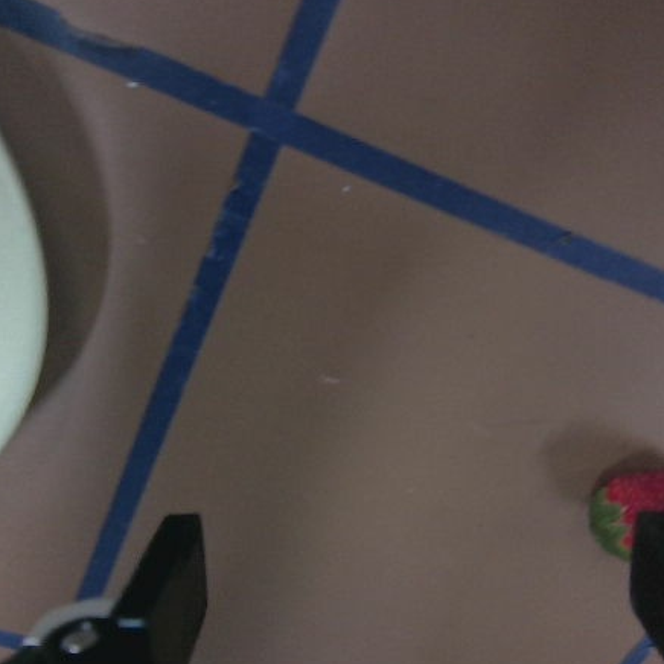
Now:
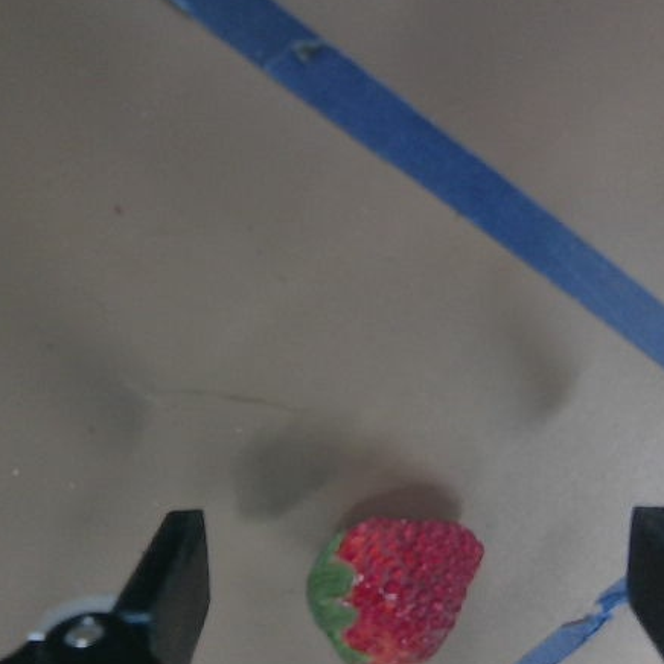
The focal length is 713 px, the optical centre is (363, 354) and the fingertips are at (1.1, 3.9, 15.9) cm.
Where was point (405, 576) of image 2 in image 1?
[651, 502]
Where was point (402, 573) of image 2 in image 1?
[649, 501]
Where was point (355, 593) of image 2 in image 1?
[624, 516]
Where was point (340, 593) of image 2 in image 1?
[616, 518]
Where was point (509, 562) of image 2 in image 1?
out of view
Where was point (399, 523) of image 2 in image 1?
[637, 475]
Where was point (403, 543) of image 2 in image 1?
[643, 485]
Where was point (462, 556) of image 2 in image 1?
out of view
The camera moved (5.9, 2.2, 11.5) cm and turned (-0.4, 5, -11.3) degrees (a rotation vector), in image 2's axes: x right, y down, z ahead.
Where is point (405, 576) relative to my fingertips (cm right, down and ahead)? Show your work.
In image 1: (651, 502)
Lens distortion: small
Corrected for the turn = (651, 502) rotated by (0.4, -5, 11.3) degrees = (548, 539)
Parallax in x = 548 - 405 = 143 px
Pixels from centre = 548 - 363 = 185 px
Depth = (focal length · move right - pixels from centre · move ahead) / parallax = (713 · 5.9 - 185 · 11.5) / 143 = (4206.7 - 2127.5) / 143 = 2079.2 / 143 = 14.5 cm
Right of the camera = (x - centre x) · depth / focal length = (405 - 363) · 14.5 / 713 = 0.9 cm
Down from the camera = (y - centre y) · depth / focal length = (576 - 354) · 14.5 / 713 = 4.5 cm
Offset = (right, down, depth) - fingertips = (0.9, 4.5, 14.5) - (1.1, 3.9, 15.9) = (-0.2, 0.6, -1.4) cm
Between the fingers? yes
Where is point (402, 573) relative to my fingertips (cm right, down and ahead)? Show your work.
In image 1: (649, 501)
Lens distortion: small
Corrected for the turn = (649, 501) rotated by (0.4, -5, 11.3) degrees = (547, 537)
Parallax in x = 547 - 402 = 145 px
Pixels from centre = 547 - 363 = 184 px
Depth = (focal length · move right - pixels from centre · move ahead) / parallax = (713 · 5.9 - 184 · 11.5) / 145 = (4206.7 - 2116) / 145 = 2090.7 / 145 = 14.4 cm
Right of the camera = (x - centre x) · depth / focal length = (402 - 363) · 14.4 / 713 = 0.8 cm
Down from the camera = (y - centre y) · depth / focal length = (573 - 354) · 14.4 / 713 = 4.4 cm
Offset = (right, down, depth) - fingertips = (0.8, 4.4, 14.4) - (1.1, 3.9, 15.9) = (-0.3, 0.5, -1.5) cm
Between the fingers? yes
